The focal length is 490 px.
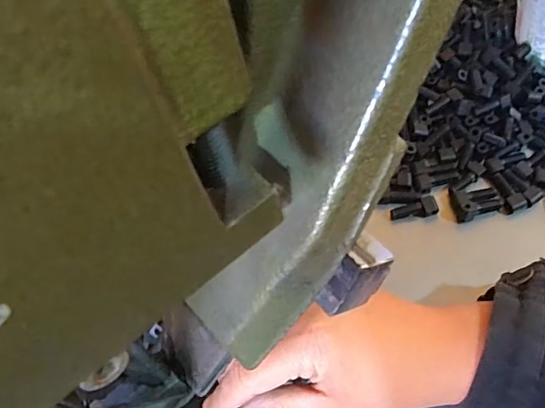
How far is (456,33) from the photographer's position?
43.9cm

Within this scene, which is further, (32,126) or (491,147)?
(491,147)

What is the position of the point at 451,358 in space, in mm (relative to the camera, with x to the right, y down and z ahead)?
(89, 76, 228)

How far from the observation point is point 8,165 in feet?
0.20

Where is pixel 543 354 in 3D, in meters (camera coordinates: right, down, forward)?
(0.135, 0.075, 0.222)

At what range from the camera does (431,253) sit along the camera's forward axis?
0.36 metres

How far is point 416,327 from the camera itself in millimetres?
237

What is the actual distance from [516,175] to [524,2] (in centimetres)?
15.3

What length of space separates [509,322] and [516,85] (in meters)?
0.24

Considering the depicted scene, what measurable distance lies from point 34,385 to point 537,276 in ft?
0.83

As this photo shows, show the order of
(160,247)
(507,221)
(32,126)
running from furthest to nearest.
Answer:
(507,221) > (160,247) > (32,126)

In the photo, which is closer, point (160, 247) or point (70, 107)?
point (70, 107)

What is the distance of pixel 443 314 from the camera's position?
24.9 centimetres

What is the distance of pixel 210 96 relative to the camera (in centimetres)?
8.0

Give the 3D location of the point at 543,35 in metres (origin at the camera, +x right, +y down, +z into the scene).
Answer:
(0.230, -0.142, 0.387)

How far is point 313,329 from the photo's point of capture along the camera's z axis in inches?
8.79

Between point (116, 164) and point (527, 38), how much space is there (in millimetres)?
437

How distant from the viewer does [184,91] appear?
7.6 cm

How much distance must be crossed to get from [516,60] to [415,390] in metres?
0.31

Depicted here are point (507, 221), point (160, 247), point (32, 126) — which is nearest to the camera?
point (32, 126)

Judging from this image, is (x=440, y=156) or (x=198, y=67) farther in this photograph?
(x=440, y=156)

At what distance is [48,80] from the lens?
59 millimetres
